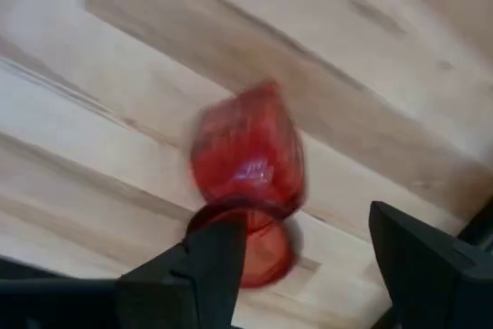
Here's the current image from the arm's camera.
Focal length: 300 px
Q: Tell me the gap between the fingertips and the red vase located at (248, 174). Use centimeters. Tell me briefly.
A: 3.1 centimetres in a straight line.
